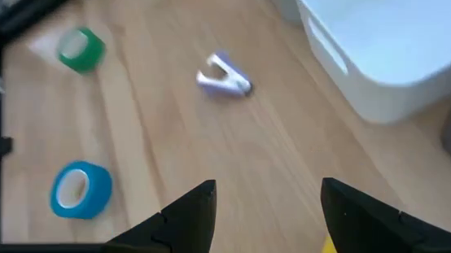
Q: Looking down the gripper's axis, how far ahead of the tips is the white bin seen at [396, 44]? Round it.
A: 0.16 metres
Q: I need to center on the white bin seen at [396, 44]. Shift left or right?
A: right
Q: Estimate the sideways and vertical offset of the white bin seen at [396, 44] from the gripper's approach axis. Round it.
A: 0.13 metres to the right, then 0.06 metres up
